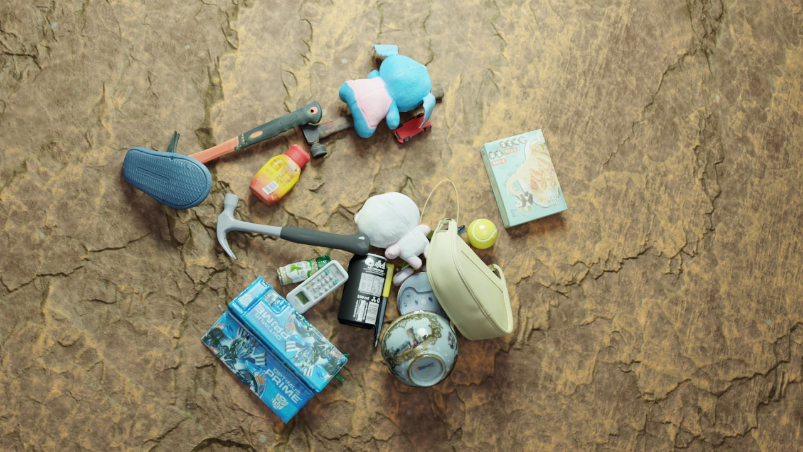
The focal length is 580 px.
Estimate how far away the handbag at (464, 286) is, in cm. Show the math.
Edges: (437, 225), (508, 334)
Physical size across the view ≈ 26.4 cm
Size in the image = √((508 - 437)² + (334 - 225)²) = 130 px
Depth = focal length × physical size / size in the image = 580 × 26.4 / 130 = 117.8 cm
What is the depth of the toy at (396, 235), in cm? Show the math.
Edges: (365, 201), (427, 253)
Physical size across the view ≈ 16.6 cm
Size in the image = √((427 - 365)² + (253 - 201)²) = 81 px
Depth = focal length × physical size / size in the image = 580 × 16.6 / 81 = 118.9 cm
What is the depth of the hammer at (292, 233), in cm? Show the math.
Edges: (223, 208), (368, 252)
Physical size across the view ≈ 30.2 cm
Size in the image = √((368 - 223)² + (252 - 208)²) = 152 px
Depth = focal length × physical size / size in the image = 580 × 30.2 / 152 = 115.2 cm
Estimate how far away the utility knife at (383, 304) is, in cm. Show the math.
Edges: (391, 262), (375, 346)
Physical size across the view ≈ 17.7 cm
Size in the image = √((391 - 375)² + (346 - 262)²) = 86 px
Depth = focal length × physical size / size in the image = 580 × 17.7 / 86 = 119.4 cm
